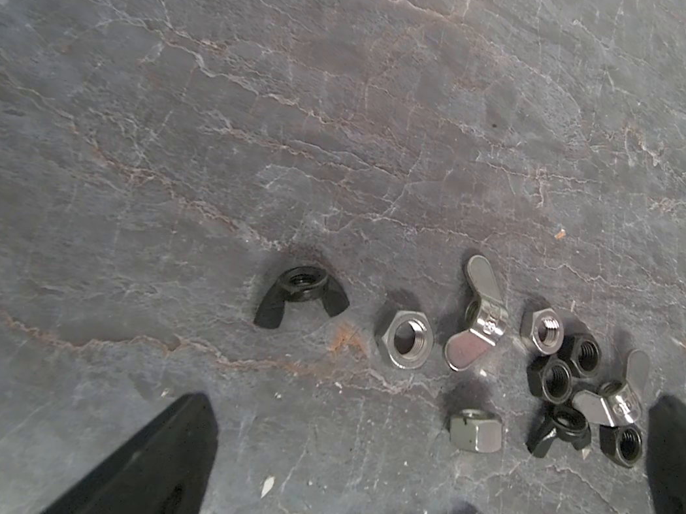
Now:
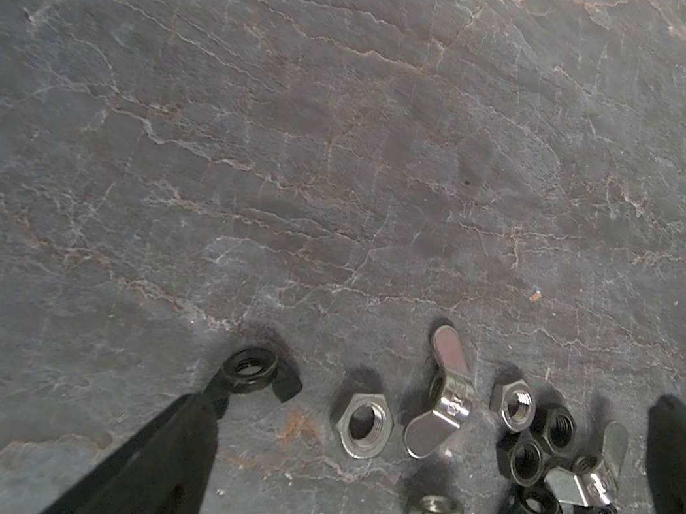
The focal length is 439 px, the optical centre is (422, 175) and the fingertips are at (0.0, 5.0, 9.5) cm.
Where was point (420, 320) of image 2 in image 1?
[454, 250]
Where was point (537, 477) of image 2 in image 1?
[566, 397]
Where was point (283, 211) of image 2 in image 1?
[325, 144]
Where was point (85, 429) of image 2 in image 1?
[155, 332]
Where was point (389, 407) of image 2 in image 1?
[429, 325]
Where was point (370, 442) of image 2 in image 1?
[414, 354]
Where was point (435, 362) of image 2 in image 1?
[469, 288]
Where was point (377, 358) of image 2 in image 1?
[415, 283]
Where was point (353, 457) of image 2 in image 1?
[399, 368]
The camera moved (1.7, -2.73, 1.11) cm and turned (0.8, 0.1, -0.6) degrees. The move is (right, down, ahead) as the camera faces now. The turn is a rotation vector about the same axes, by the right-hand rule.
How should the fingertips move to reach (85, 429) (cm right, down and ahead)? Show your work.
Match in image 1: (155, 332)
Lens distortion: small
Without the rotation = (155, 332) rotated by (-0.8, -0.1, 0.6) degrees = (151, 336)
Parallax in y = 336 - 429 = -93 px
Pixels from centre = 336 - 175 = 161 px
Depth = (focal length × move down - pixels from centre × move ahead) / parallax = (439 × (-2.73) - 161 × 1.11) / (-93) = (-1198.47 - 178.71) / (-93) = -1377.18 / (-93) = 14.8 cm
Right of the camera ≈ -11.4 cm
Down from the camera ≈ 8.1 cm
Offset = (right, down, depth) - fingertips = (-11.4, 8.1, 14.8) - (0.0, 5.0, 9.5) = (-11.4, 3.1, 5.3) cm
Is that point where the fingertips would close? no
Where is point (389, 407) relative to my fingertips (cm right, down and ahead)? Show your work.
Match in image 1: (429, 325)
Lens distortion: small
Without the rotation = (429, 325) rotated by (-0.8, -0.1, 0.6) degrees = (427, 332)
Parallax in y = 332 - 407 = -75 px
Pixels from centre = 332 - 175 = 157 px
Depth = (focal length × move down - pixels from centre × move ahead) / parallax = (439 × (-2.73) - 157 × 1.11) / (-75) = (-1198.47 - 174.27) / (-75) = -1372.74 / (-75) = 18.3 cm
Right of the camera ≈ -1.4 cm
Down from the camera ≈ 9.1 cm
Offset = (right, down, depth) - fingertips = (-1.4, 9.1, 18.3) - (0.0, 5.0, 9.5) = (-1.4, 4.1, 8.8) cm
Is that point where the fingertips would close? no
